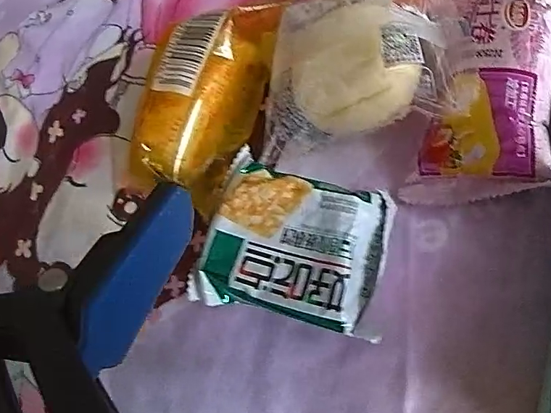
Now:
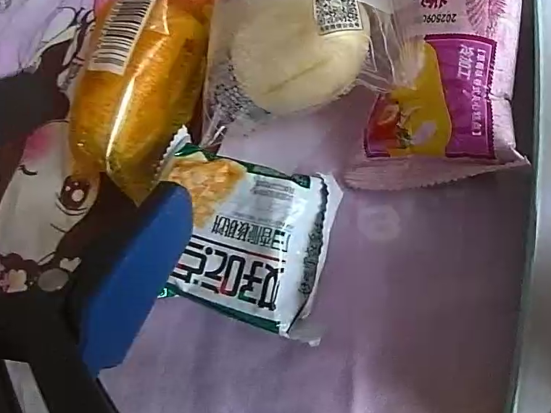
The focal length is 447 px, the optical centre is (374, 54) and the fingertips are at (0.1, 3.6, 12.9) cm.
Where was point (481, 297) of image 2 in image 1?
[520, 300]
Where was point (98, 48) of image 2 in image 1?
[163, 70]
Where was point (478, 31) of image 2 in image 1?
[521, 66]
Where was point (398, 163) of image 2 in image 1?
[447, 181]
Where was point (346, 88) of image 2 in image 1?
[402, 114]
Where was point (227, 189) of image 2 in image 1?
[294, 203]
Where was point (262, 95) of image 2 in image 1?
[324, 118]
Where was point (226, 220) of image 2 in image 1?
[293, 231]
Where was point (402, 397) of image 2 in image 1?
[449, 390]
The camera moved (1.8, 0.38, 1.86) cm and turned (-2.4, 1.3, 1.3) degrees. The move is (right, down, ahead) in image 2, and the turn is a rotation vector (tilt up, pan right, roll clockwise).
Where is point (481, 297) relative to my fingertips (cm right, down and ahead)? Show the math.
Same point in image 1: (520, 300)
Lens distortion: too large to triangulate
Estimated depth ≈ 13.0 cm
Right of the camera ≈ 3.5 cm
Down from the camera ≈ 8.1 cm
Offset = (right, down, depth) - fingertips = (3.5, 8.1, 13.0) - (0.1, 3.6, 12.9) = (3.4, 4.5, 0.1) cm
Between the fingers? no
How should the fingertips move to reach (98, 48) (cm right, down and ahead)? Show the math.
Same point in image 1: (163, 70)
Lens distortion: too large to triangulate
Estimated depth ≈ 16.0 cm
Right of the camera ≈ -11.4 cm
Down from the camera ≈ -0.3 cm
Offset = (right, down, depth) - fingertips = (-11.4, -0.3, 16.0) - (0.1, 3.6, 12.9) = (-11.5, -3.9, 3.1) cm
Between the fingers? no
